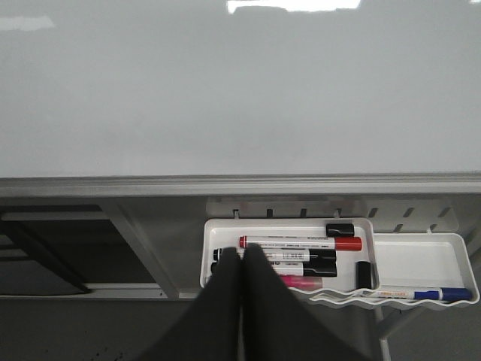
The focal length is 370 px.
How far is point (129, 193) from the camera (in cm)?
32.2
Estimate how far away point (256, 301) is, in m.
0.08
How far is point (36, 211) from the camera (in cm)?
43.9
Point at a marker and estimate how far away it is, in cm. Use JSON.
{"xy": [341, 244], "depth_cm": 43.2}
